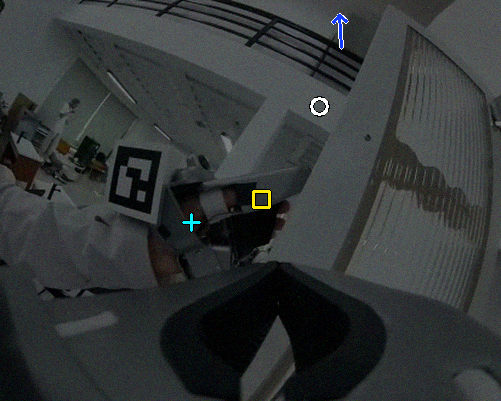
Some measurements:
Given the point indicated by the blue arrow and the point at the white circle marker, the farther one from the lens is the point indicated by the blue arrow.
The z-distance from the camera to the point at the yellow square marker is 15.4 centimeters.
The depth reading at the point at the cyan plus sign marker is 16.0 centimeters.
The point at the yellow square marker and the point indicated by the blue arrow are 367.8 centimeters apart.
